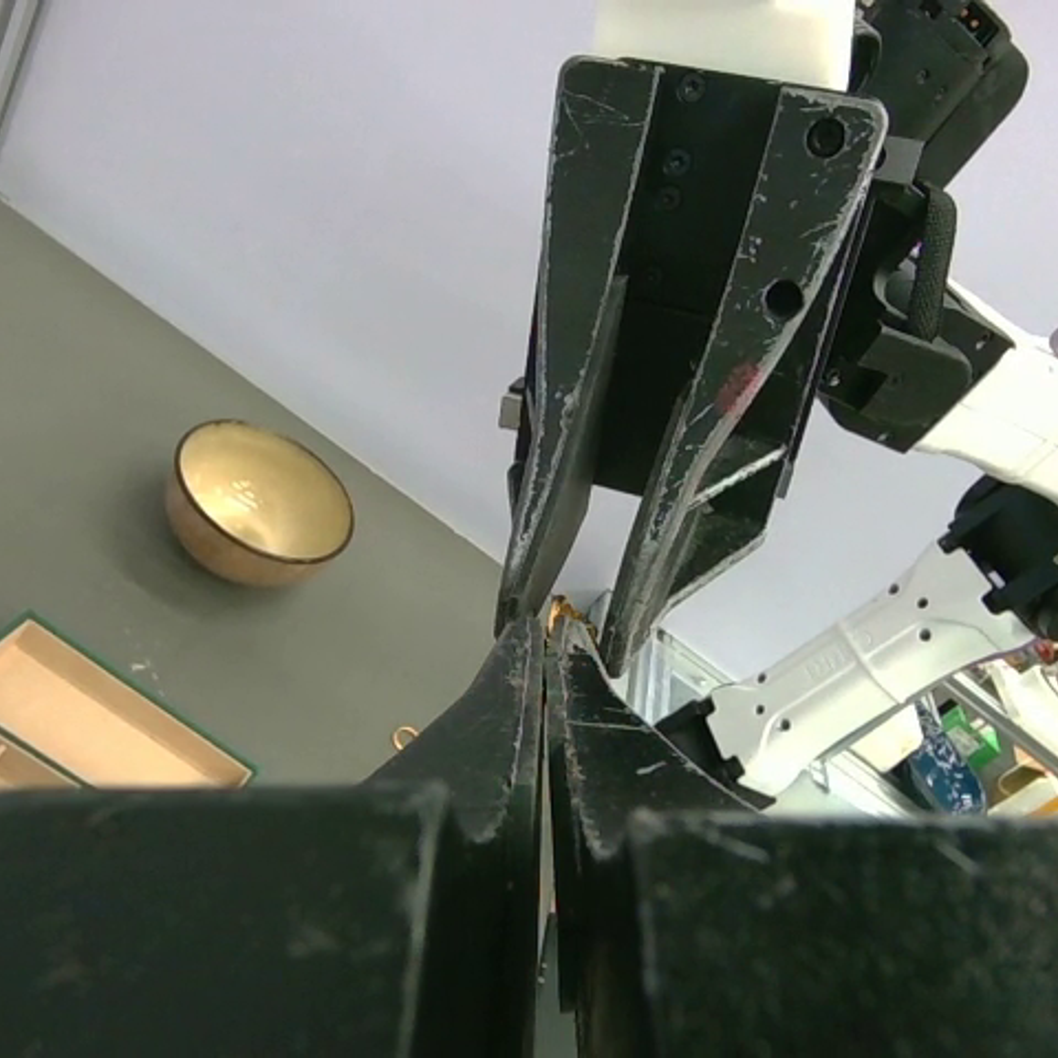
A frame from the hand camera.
| the round tan bowl est. width | 127mm. |
| camera-to-round tan bowl distance | 639mm. |
| the beige tray at (x=31, y=684) / the round tan bowl at (x=256, y=508) distance | 214mm. |
| the beige tray at (x=31, y=684) distance to camera | 461mm. |
